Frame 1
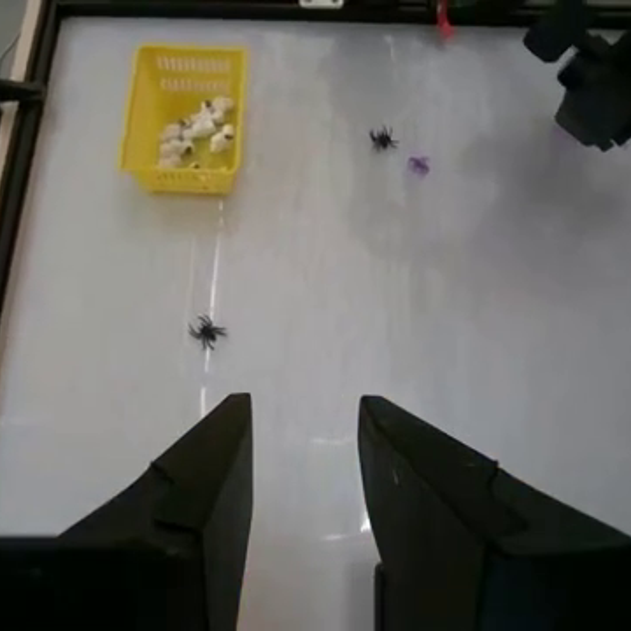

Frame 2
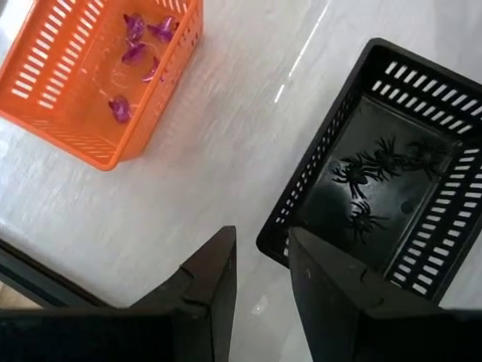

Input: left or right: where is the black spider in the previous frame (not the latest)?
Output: Left.
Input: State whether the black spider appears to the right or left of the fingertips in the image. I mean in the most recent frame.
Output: Right.
